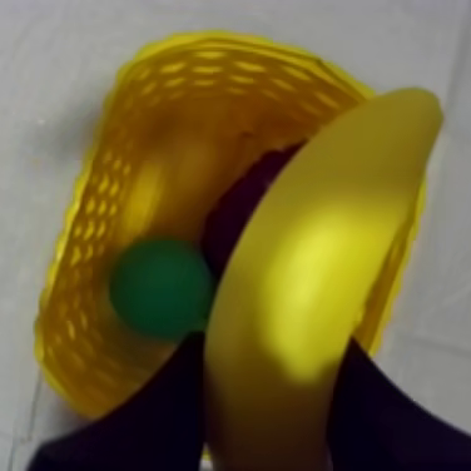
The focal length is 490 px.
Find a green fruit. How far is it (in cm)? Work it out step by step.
Location: (160, 279)
Edges: (150, 334), (173, 241)
Size in the image = √((173 − 150)² + (334 − 241)²) = 96 px
Actual size ≈ 5.6 cm
Distance from the camera = focal length × actual size / size in the image = 490 × 5.6 / 96 = 28.6 cm
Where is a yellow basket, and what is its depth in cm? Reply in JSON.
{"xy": [222, 95], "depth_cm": 29.8}
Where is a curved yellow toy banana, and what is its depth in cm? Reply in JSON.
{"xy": [332, 216], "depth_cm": 9.9}
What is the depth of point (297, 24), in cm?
33.7
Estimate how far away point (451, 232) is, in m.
0.385
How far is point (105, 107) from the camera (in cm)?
20.6
